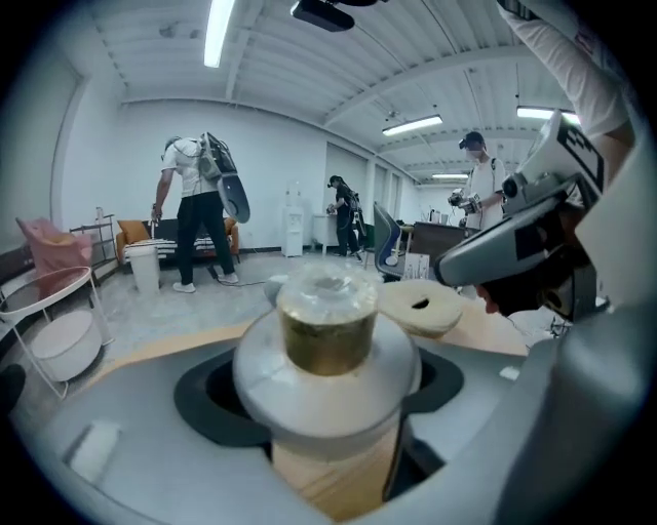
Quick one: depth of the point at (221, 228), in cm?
It's roughly 128.0 centimeters from the lens.
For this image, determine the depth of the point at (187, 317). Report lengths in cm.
I'd estimate 84.3 centimeters.
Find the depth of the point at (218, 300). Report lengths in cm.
About 112.0 centimeters from the camera.
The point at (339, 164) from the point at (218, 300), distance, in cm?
Approximately 395.5 centimeters.
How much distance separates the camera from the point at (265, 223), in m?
Approximately 2.840 meters.
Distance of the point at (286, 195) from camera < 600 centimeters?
Yes
